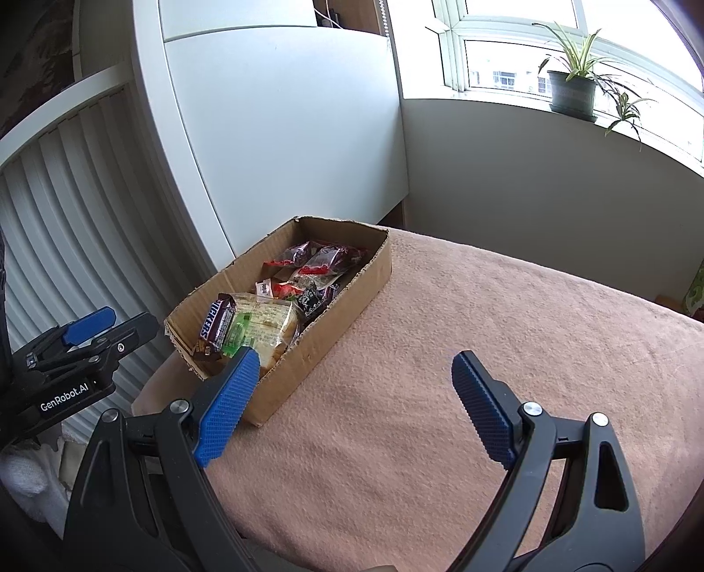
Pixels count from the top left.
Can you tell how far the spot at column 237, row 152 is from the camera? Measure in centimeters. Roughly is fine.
About 33 cm

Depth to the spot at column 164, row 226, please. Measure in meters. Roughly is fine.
About 0.37 m

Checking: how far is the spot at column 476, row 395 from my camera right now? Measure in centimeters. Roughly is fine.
About 8 cm

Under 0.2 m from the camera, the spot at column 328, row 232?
No

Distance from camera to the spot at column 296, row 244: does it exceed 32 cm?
Yes

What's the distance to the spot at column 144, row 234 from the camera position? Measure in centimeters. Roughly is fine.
About 34 cm

